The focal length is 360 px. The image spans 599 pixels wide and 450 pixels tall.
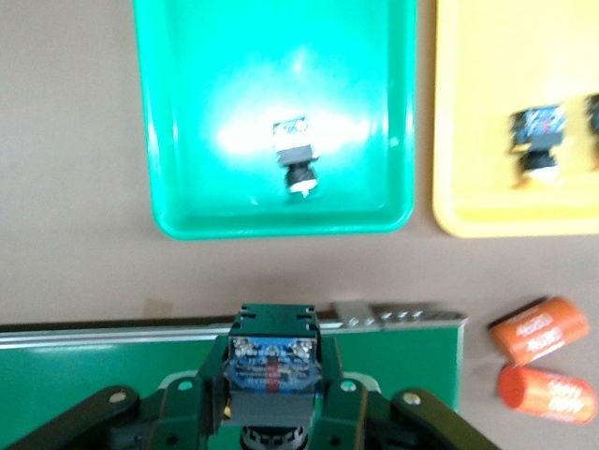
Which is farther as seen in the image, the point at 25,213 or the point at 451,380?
the point at 25,213

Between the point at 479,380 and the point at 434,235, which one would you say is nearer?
the point at 434,235

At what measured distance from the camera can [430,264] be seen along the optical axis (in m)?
0.391

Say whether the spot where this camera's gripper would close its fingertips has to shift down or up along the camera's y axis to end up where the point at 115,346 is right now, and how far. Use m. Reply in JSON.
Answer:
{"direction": "down", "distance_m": 0.045}

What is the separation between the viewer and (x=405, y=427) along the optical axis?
0.102m

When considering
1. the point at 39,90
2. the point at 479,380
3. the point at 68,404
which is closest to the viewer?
the point at 68,404

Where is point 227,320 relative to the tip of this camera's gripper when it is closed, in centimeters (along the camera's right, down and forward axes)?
(-6.9, 4.1, 22.8)

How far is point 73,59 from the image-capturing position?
0.344 metres

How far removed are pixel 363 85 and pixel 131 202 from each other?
0.262 meters

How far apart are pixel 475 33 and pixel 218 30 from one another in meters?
0.250

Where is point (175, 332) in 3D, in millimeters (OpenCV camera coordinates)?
(-115, 96, 329)

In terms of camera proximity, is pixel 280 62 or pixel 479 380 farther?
pixel 479 380

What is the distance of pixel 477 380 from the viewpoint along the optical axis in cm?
41.8

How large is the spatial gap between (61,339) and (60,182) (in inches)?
6.07

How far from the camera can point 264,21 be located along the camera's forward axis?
0.344 m

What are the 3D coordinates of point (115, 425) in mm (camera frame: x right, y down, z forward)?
(-52, 55, 100)

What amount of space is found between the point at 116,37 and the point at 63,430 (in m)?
0.359

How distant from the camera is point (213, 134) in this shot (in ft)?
1.179

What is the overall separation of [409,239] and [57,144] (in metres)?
0.370

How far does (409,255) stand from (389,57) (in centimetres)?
20.1

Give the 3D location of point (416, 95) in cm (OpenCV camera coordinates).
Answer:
(11.4, -13.0, 35.7)

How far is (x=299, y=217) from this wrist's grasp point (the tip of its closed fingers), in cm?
21.5

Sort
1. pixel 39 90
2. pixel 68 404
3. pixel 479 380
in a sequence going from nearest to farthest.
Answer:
pixel 68 404 < pixel 39 90 < pixel 479 380

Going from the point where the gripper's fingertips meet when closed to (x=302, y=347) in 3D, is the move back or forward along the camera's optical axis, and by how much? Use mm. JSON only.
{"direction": "back", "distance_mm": 32}

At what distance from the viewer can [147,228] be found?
0.373m

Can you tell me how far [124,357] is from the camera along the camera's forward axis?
1.044 feet

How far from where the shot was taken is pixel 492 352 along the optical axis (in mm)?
412
